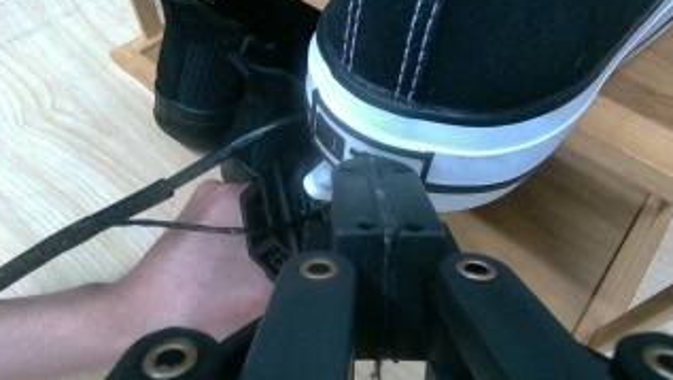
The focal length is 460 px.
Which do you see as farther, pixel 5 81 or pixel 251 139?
pixel 5 81

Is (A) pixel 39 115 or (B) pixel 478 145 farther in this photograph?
(A) pixel 39 115

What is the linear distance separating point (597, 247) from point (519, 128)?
259 mm

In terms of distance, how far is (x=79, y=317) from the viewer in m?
0.223

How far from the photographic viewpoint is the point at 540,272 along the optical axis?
1.061 ft

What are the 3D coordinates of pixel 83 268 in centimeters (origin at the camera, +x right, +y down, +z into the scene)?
(-17.5, 5.4, 31.6)

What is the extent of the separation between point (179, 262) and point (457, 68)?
0.603 feet

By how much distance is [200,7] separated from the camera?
0.925 ft

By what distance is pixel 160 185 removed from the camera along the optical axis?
221mm

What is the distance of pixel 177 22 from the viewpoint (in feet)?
0.949

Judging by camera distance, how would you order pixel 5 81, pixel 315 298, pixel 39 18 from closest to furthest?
pixel 315 298
pixel 5 81
pixel 39 18

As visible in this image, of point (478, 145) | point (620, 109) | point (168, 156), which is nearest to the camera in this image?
point (478, 145)

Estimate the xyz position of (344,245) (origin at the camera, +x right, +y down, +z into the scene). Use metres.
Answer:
(0.001, 0.009, 0.080)

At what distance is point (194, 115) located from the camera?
1.087 ft

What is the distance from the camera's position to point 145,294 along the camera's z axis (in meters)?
0.238

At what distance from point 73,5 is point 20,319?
0.393 m

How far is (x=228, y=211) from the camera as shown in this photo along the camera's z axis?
24.8 cm

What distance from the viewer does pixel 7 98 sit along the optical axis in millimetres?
399

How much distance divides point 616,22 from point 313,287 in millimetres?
101

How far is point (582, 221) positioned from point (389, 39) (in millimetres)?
300

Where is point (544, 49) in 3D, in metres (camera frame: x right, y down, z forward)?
(0.051, -0.034, 0.113)

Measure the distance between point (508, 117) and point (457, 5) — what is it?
33 mm
